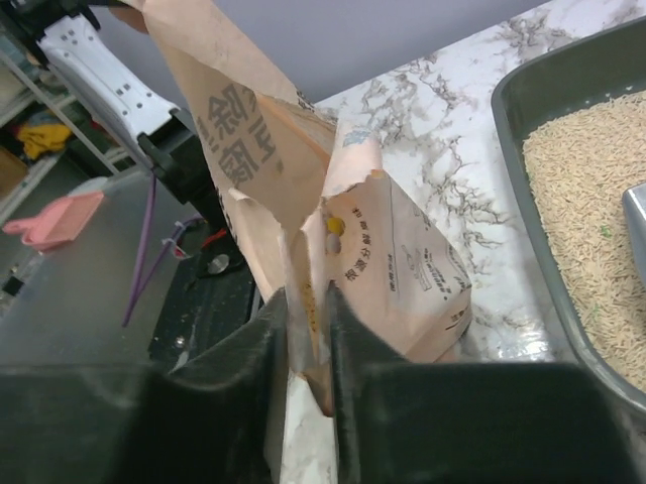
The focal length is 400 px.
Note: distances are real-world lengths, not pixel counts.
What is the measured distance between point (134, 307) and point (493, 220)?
43.3 cm

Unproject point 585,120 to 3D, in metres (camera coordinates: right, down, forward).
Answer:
(0.248, -0.118, 0.373)

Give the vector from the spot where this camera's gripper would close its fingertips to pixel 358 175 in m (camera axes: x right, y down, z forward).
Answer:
(0.018, -0.045, -0.001)

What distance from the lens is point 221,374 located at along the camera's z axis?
0.07 metres

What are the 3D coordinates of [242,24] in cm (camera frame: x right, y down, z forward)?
(-13.4, -35.4, 63.3)

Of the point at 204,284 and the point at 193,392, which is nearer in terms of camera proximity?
the point at 193,392

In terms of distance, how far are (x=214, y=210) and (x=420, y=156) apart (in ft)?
0.84

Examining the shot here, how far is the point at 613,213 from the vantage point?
0.29 m

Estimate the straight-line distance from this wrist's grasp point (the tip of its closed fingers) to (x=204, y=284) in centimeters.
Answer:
34.9

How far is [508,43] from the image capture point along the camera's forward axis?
21.21 inches

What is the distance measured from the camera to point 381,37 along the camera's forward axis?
63.6 cm

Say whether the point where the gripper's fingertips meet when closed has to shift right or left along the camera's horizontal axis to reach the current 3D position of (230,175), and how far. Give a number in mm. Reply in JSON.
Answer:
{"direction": "left", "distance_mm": 33}

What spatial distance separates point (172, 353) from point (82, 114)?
233.2 cm

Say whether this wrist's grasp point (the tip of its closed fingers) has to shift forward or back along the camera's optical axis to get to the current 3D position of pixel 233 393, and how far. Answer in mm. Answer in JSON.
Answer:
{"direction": "back", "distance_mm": 95}

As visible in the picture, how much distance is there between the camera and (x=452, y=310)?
0.648ft

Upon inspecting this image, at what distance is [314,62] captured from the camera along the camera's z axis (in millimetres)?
668

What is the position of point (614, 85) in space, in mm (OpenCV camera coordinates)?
(275, -152, 374)

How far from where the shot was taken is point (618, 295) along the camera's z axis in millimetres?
253

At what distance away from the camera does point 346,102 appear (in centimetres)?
63.3

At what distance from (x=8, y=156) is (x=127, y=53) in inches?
74.05

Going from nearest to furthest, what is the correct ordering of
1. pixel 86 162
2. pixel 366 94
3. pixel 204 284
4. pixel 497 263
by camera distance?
pixel 497 263
pixel 204 284
pixel 366 94
pixel 86 162

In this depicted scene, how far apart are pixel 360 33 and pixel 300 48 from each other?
0.10 meters

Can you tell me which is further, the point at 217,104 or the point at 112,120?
the point at 112,120

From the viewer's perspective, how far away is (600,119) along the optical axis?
0.36 meters

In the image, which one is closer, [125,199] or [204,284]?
[204,284]

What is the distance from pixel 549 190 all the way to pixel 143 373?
36.8 centimetres

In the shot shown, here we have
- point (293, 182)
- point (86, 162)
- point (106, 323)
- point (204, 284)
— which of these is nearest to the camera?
point (293, 182)
